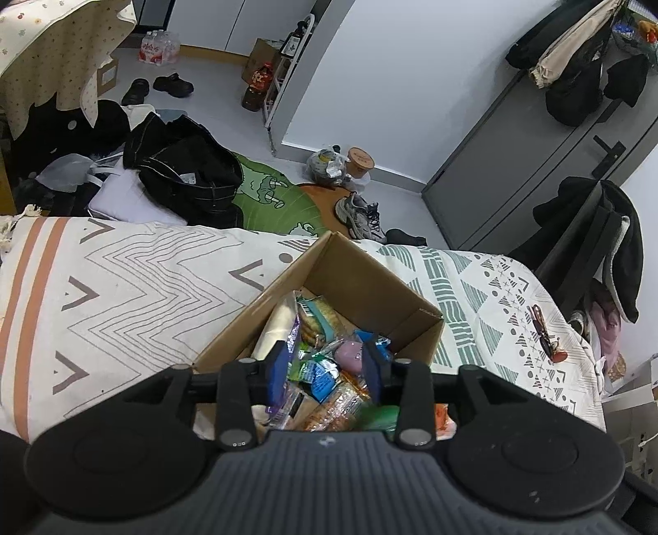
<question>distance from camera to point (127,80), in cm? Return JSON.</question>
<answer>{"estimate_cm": 116.6}</answer>
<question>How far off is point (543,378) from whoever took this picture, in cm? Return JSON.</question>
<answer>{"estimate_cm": 47.0}</answer>
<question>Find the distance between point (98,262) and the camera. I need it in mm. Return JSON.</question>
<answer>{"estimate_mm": 253}</answer>
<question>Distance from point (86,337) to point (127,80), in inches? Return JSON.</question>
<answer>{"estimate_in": 67.8}</answer>
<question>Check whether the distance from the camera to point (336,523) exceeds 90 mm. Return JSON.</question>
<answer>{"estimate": false}</answer>
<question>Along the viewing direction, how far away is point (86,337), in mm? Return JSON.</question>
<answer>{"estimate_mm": 210}</answer>
